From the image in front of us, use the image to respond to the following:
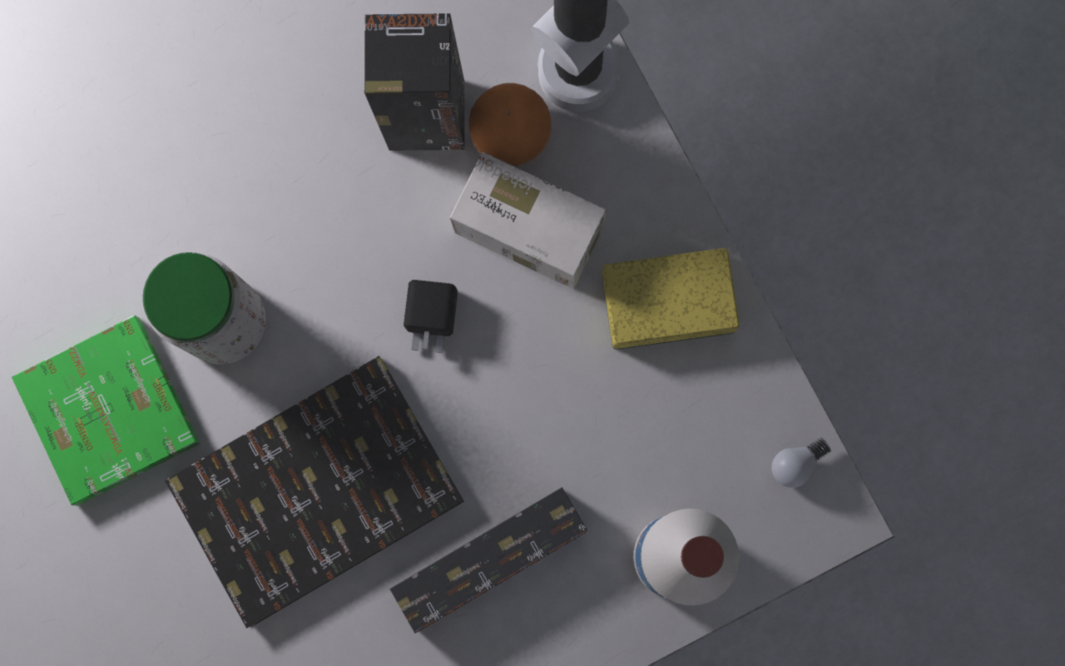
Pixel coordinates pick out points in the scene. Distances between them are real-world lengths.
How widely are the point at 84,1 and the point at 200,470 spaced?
465mm

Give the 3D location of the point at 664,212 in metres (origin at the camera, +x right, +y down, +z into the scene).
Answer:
(0.123, -0.112, 1.531)

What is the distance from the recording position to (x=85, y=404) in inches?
58.91

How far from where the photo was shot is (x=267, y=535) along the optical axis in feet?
4.854

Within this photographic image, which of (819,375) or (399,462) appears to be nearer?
(399,462)

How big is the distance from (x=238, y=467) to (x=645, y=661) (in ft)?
1.330

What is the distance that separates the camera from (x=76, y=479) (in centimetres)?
148.7

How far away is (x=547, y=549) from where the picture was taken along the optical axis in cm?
145.3

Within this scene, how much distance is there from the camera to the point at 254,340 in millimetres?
1493

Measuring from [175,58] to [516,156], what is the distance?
34.6cm

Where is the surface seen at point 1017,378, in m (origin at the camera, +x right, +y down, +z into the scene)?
(0.634, 0.059, 2.156)

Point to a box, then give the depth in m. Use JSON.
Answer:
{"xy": [527, 220], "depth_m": 1.458}

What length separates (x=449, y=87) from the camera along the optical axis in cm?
135.1

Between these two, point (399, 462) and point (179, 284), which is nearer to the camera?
point (179, 284)

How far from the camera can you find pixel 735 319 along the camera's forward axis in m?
1.481

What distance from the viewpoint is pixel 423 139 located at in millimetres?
1503

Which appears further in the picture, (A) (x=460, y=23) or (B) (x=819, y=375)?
(B) (x=819, y=375)

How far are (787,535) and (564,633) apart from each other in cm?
22.0
